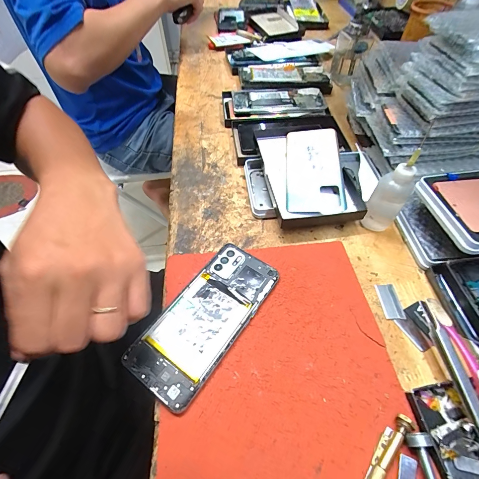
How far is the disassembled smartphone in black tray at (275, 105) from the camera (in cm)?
50.3
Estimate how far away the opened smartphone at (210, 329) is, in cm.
27.4
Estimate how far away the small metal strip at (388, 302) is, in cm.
29.0
